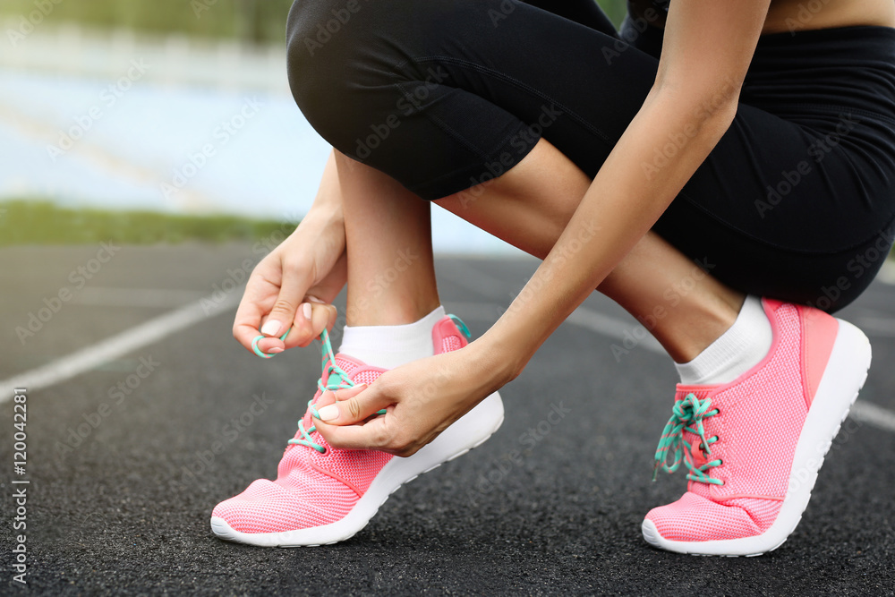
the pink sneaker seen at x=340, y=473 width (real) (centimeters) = 10.0
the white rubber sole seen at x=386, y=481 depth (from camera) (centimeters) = 88.9
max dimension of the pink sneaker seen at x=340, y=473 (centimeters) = 24.3
